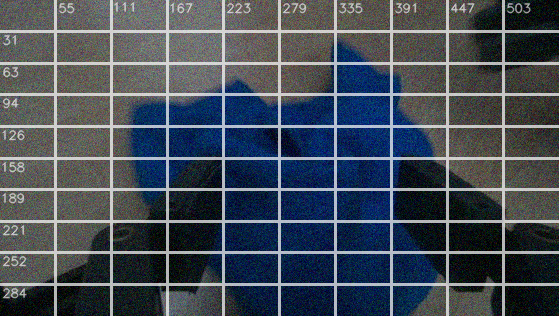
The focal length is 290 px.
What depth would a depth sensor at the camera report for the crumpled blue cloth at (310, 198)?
approximately 10.2 cm

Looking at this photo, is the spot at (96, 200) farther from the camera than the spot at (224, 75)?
no

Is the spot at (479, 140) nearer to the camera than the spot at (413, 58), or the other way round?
the spot at (479, 140)

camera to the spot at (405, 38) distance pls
approximately 27.0 cm

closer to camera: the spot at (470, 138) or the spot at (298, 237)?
the spot at (298, 237)

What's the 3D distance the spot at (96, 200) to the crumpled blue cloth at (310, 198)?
approximately 11.4 cm

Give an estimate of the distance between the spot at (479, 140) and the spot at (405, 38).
approximately 12.0 cm

